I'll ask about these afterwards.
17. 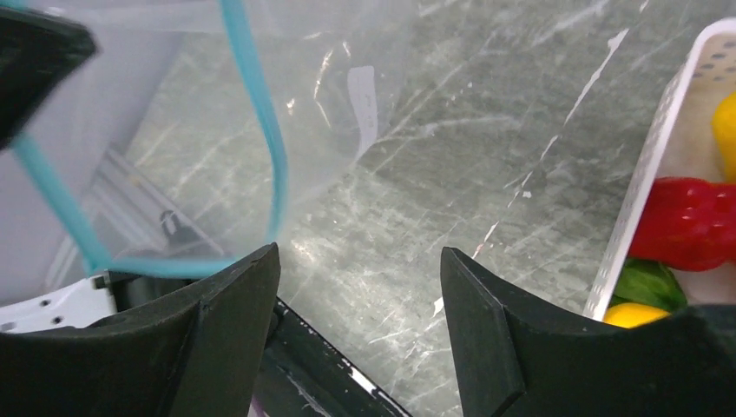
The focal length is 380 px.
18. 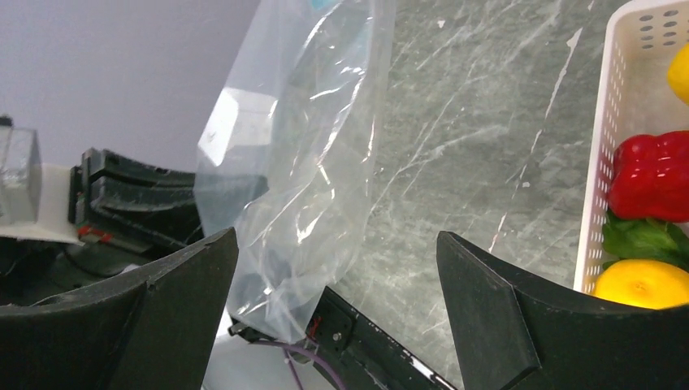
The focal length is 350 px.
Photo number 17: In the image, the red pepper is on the right.
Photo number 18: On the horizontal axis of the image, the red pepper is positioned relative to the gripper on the right.
